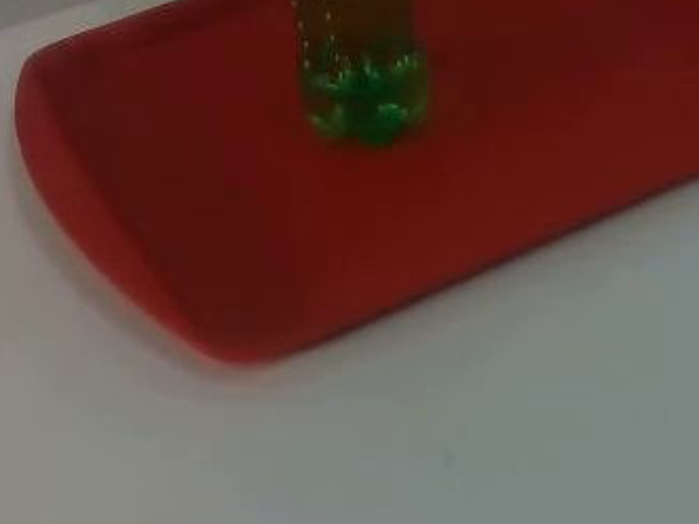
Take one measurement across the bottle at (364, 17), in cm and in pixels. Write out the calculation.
Physical size ≈ 5.1 cm
Edges: (296, 26), (412, 12)
Size in the image = √((412 − 296)² + (26 − 12)²) = 117 px
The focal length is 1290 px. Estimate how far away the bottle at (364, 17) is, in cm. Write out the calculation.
Distance = focal length × physical size ÷ size in the image = 1290 × 5.1 ÷ 117 = 56.2 cm
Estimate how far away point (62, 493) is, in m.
0.488
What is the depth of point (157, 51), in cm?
66.4
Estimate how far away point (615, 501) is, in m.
0.482
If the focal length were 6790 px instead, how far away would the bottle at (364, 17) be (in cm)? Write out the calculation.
Distance = focal length × physical size ÷ size in the image = 6790 × 5.1 ÷ 117 = 296.0 cm
